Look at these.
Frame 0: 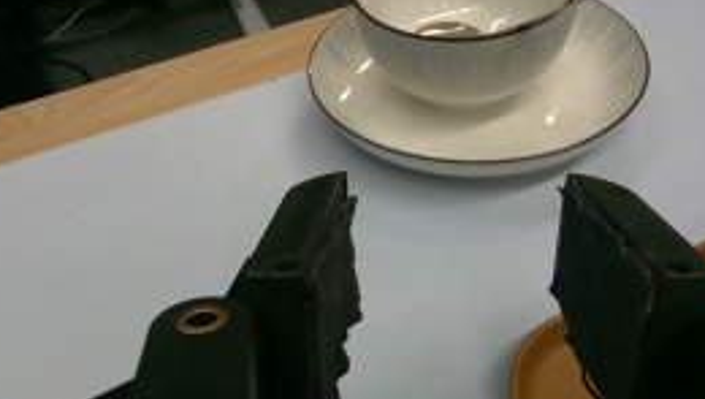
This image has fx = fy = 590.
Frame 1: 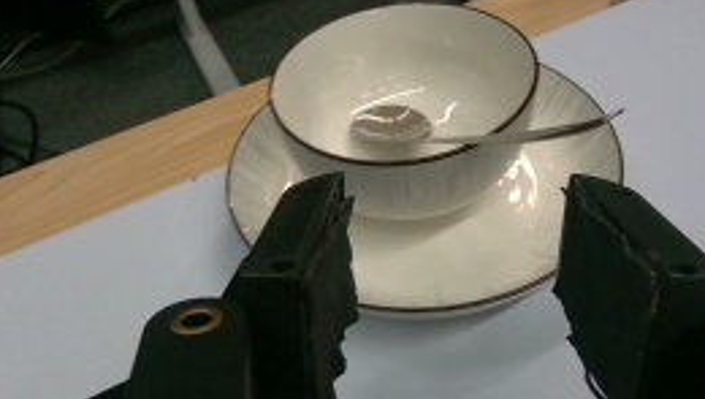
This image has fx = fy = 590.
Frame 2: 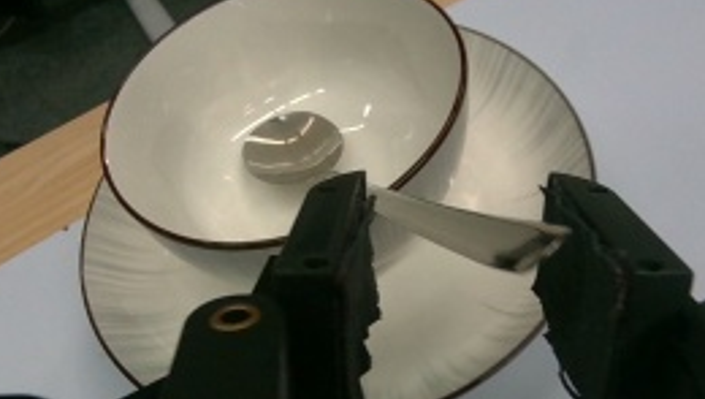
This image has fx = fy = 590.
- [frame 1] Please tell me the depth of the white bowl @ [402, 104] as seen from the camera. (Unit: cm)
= 29.9
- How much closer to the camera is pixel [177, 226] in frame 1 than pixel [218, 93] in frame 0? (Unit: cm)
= 10.2
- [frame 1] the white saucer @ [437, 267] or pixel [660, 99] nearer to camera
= white saucer @ [437, 267]
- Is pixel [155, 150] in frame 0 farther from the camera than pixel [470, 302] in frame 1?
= Yes.
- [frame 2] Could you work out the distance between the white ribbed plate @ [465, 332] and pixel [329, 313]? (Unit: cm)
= 12.2
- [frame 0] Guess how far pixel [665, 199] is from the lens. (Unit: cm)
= 27.0
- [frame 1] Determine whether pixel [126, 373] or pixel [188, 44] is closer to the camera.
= pixel [126, 373]
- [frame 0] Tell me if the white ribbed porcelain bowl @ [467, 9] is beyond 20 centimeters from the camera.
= Yes.
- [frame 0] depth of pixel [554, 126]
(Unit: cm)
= 30.6
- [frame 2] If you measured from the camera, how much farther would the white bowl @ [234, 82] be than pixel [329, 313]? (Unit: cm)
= 14.7
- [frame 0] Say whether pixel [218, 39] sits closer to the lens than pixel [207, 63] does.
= No.
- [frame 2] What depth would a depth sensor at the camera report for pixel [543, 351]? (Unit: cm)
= 19.0
